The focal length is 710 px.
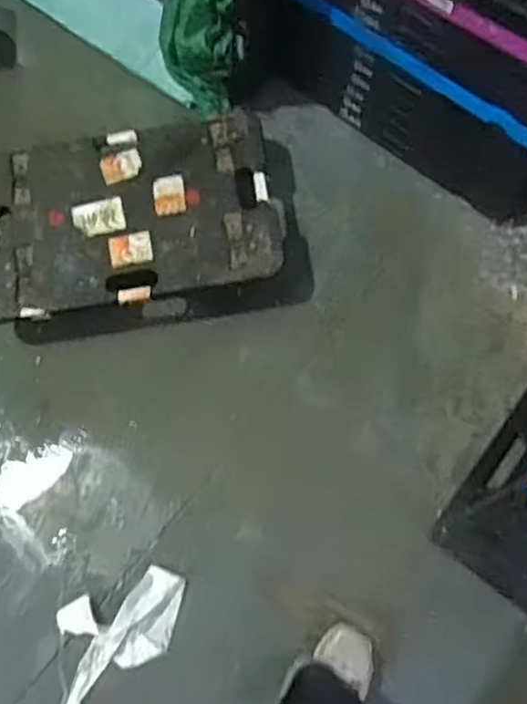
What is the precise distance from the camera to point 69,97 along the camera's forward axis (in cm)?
187.2

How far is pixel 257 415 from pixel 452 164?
25.13 inches

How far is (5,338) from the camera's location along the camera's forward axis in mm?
1470

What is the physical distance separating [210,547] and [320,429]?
290mm

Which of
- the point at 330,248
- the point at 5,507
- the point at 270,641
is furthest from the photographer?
the point at 330,248

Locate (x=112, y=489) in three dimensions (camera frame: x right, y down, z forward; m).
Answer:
(-0.285, 0.259, 1.357)

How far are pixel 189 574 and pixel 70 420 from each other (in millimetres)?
387

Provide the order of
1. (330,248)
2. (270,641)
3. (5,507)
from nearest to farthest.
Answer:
1. (270,641)
2. (5,507)
3. (330,248)

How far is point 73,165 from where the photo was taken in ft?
4.727

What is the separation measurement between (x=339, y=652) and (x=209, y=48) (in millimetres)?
1161

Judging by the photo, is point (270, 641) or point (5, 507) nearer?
point (270, 641)

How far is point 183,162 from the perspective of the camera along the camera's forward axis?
1.436 metres

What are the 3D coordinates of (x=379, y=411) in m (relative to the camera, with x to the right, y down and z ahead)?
(0.208, 0.107, 1.276)

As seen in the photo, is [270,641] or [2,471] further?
[2,471]

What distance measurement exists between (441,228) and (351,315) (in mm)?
302

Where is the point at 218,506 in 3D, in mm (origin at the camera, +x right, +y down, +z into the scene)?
(-82, 280, 1304)

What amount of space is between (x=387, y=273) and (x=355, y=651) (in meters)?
0.738

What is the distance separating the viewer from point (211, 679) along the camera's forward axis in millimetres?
1219

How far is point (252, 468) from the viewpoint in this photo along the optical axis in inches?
51.49

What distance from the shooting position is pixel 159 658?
1243mm

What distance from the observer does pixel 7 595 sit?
1.297m

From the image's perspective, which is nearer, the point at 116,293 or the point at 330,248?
the point at 116,293

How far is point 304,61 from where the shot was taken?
1.525 metres
